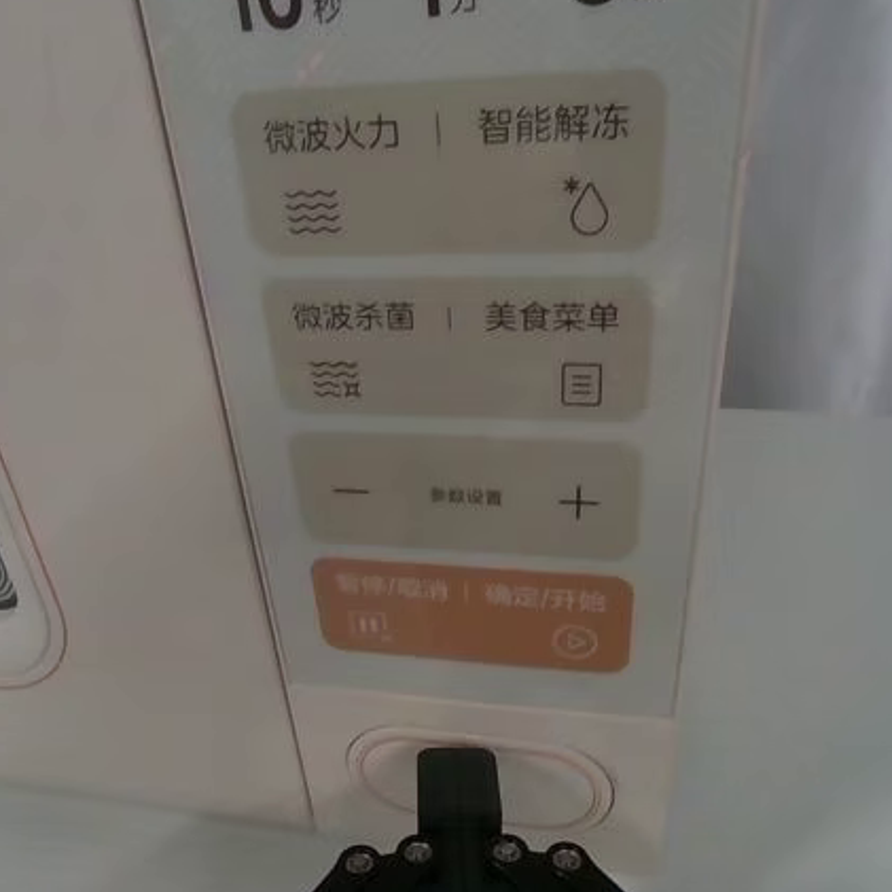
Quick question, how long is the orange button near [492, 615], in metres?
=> Somewhere around 0.058 m.
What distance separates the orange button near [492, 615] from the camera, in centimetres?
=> The camera is 15.3 cm from the orange button near [492, 615].
